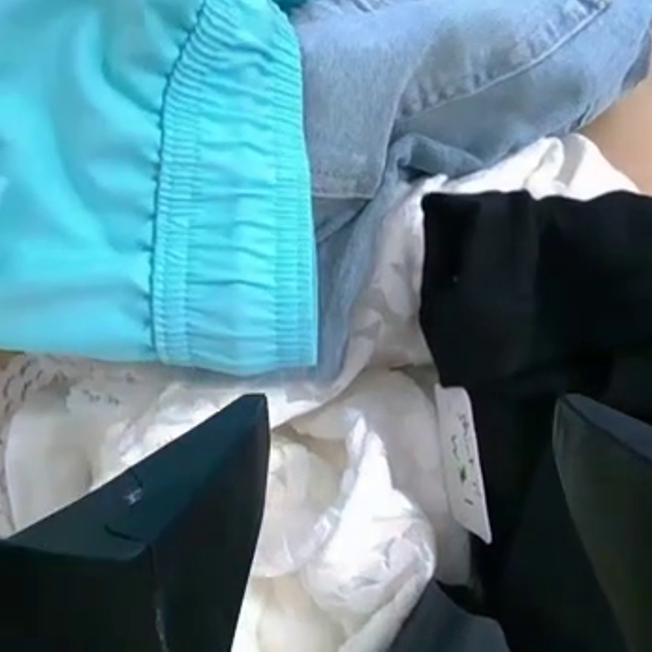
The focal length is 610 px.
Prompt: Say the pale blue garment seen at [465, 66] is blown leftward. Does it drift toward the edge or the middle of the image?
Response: the middle

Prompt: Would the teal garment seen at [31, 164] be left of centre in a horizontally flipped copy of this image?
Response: no

